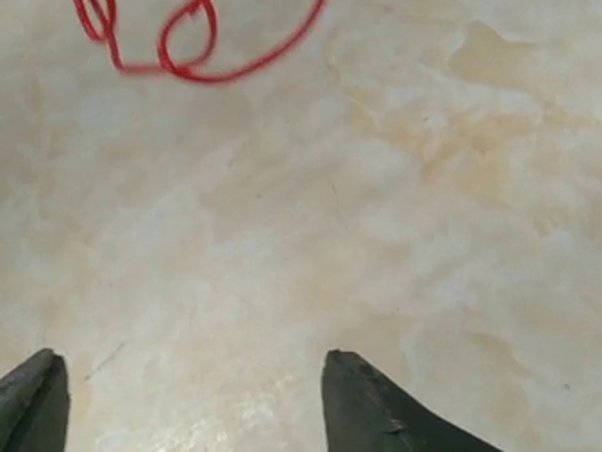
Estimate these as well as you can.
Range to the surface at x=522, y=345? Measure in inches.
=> 9.7
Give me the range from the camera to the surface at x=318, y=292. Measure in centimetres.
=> 27.3
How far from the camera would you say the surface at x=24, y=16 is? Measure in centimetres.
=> 40.7
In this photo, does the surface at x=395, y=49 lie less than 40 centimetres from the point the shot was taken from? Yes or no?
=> Yes
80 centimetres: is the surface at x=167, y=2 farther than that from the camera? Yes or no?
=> No
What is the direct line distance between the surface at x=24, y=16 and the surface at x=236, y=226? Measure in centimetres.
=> 20.0
